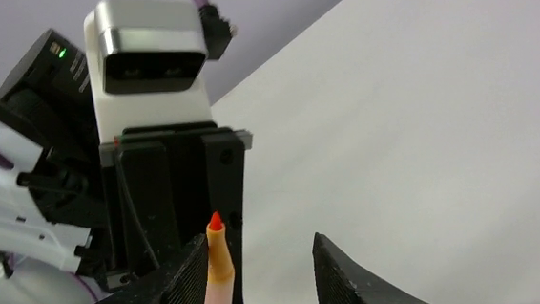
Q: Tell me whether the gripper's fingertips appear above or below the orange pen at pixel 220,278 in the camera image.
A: above
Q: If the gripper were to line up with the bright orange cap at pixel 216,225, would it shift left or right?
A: left
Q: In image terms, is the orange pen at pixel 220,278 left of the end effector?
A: yes
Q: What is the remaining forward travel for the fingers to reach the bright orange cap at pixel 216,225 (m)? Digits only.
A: 0.008
